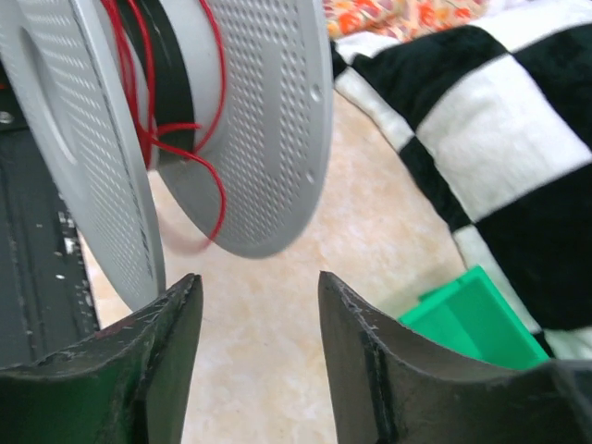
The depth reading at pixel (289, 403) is 413mm.
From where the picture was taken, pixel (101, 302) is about 403mm away.
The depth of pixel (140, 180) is 106mm.
